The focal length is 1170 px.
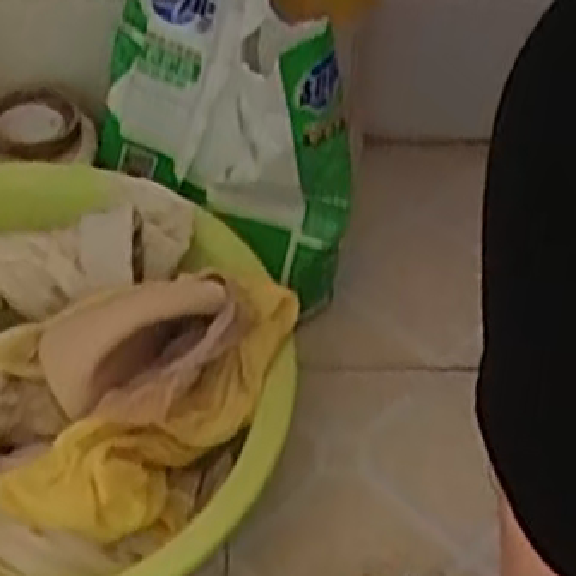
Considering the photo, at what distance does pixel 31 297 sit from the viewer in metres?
0.771

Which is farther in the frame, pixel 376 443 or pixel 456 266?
pixel 456 266

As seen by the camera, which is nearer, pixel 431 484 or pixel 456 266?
pixel 431 484

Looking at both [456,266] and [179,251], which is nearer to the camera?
[179,251]

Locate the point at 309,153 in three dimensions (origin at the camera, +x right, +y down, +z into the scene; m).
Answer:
(0.013, -0.085, 0.742)

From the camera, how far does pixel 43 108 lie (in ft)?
3.048

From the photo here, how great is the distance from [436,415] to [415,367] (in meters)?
0.045

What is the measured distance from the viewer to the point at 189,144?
876 millimetres

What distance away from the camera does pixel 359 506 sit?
0.765 metres

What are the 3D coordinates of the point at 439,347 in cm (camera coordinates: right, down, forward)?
(11.2, 4.4, 87.4)

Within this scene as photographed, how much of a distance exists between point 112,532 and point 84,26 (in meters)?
0.458

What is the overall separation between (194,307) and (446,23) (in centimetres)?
46.9

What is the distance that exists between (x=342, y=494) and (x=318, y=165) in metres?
0.214

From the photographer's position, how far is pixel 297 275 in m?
0.895

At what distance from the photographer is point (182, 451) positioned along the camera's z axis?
0.676 m

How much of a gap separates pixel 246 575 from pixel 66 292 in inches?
8.50

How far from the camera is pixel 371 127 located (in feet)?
3.435

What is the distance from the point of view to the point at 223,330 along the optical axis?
0.661m

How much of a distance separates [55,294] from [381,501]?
0.254 metres

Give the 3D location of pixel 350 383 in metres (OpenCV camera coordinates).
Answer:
(0.044, 0.067, 0.826)

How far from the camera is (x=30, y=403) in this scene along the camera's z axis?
0.687m
